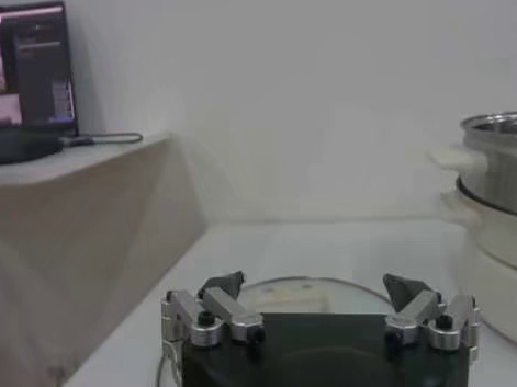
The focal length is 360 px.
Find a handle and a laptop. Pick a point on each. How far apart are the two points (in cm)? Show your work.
Handle: at (454, 158), depth ≈ 36.9 cm
Laptop: at (10, 72), depth ≈ 72.3 cm
Difference in the image plane ≈ 77.5 cm
Depth difference = 72.3 − 36.9 = 35.4 cm
Distance = √(difference in the image plane² + depth difference²) = √(77.5² + 35.4²) = 85.2 cm
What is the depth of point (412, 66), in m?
0.659
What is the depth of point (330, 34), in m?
0.665
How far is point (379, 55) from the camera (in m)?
0.662
